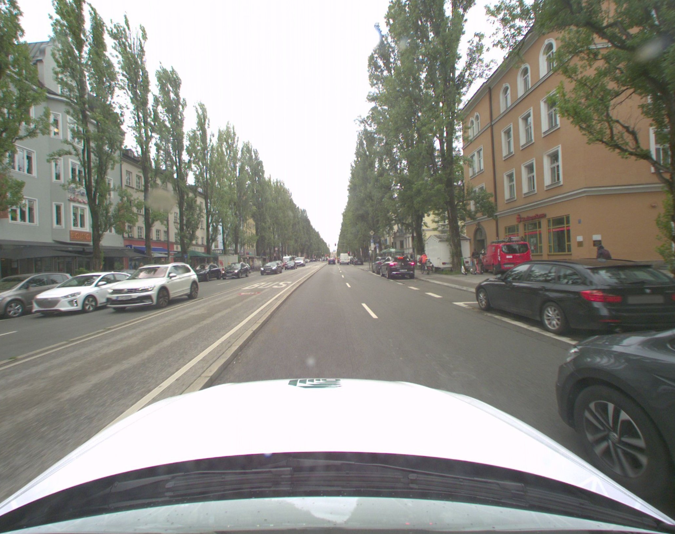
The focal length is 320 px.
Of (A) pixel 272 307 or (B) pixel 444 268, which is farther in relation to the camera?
(B) pixel 444 268

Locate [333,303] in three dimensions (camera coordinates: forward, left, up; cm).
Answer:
(1085, 19, -122)

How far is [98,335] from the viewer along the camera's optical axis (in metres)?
6.25

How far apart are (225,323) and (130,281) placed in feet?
21.3

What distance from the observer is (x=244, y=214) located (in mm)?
56174

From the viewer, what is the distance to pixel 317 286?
55.9 feet

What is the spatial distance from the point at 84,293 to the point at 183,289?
3378 mm

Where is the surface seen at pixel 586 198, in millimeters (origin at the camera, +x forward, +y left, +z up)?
(20359, -14711, 4086)

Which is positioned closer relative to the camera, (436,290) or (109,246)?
(436,290)

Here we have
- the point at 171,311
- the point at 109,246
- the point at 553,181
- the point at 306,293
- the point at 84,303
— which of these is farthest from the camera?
the point at 109,246

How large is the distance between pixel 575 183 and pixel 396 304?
17.8 m

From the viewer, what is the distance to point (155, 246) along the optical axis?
39.5 metres

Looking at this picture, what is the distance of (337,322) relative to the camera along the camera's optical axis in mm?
7710

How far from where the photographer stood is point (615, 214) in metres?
20.2

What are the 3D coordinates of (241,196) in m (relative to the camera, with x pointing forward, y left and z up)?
(55.74, 17.51, 12.43)

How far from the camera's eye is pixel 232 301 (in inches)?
440

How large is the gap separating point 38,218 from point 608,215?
39.5m

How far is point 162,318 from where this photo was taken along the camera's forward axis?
8.12 meters

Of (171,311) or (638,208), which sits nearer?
(171,311)

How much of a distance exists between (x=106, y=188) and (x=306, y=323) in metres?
21.9

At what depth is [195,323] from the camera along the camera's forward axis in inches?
283

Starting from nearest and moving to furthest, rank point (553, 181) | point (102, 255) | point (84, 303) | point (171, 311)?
1. point (171, 311)
2. point (84, 303)
3. point (102, 255)
4. point (553, 181)

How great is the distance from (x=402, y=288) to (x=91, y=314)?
1282 cm
